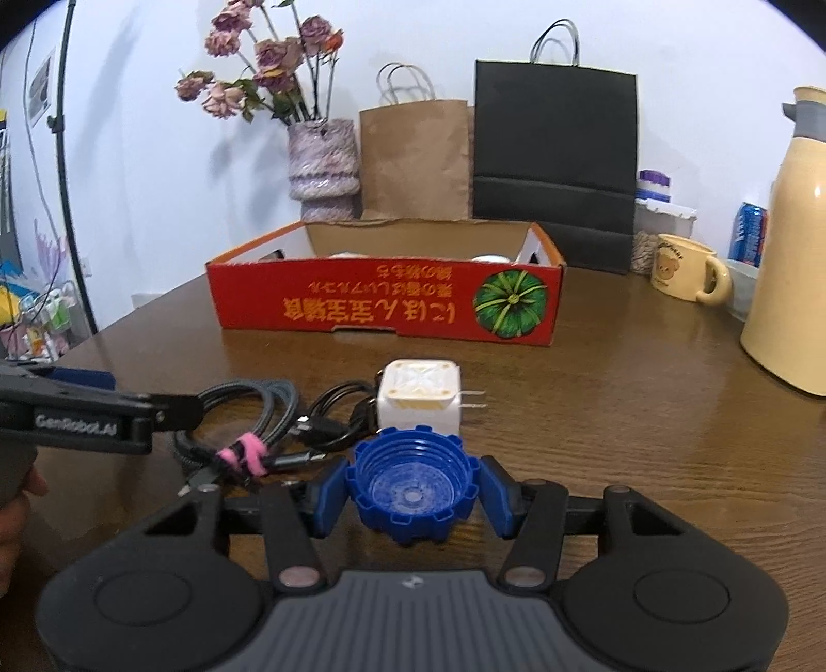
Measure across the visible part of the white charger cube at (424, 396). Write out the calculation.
Physical span ~ 4.4 cm
Edge pixels: (377, 394), (461, 398)
Span in the image = sqrt((461 - 377)**2 + (398 - 394)**2) = 84 px
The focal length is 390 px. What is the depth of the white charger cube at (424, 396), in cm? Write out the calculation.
Distance from the camera = focal length * physical span / span in the image = 390 * 4.4 / 84 = 20.4 cm
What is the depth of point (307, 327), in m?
0.345
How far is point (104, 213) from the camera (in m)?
0.953
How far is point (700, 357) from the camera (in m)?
0.294
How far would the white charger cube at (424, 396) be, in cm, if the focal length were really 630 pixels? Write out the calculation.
Distance from the camera = focal length * physical span / span in the image = 630 * 4.4 / 84 = 33.0 cm
